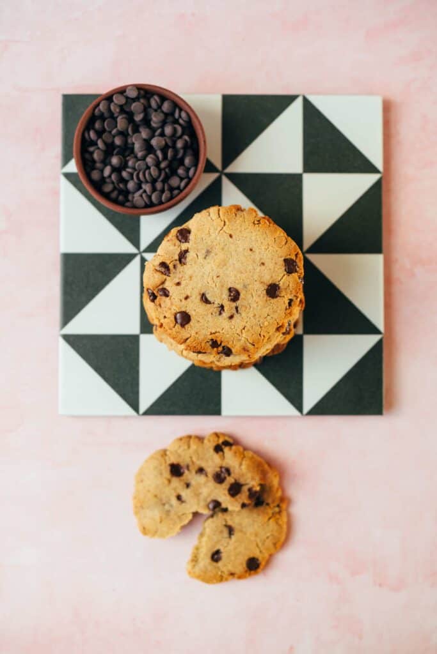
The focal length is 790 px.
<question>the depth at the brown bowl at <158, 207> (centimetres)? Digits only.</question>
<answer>46.4</answer>
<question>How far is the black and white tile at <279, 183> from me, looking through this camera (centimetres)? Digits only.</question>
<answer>50.1</answer>
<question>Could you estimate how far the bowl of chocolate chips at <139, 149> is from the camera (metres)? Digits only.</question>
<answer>0.464</answer>
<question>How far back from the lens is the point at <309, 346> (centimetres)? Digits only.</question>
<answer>50.2</answer>
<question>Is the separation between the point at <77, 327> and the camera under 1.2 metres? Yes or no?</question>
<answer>Yes</answer>
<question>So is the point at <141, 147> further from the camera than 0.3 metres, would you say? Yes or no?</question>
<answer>Yes</answer>
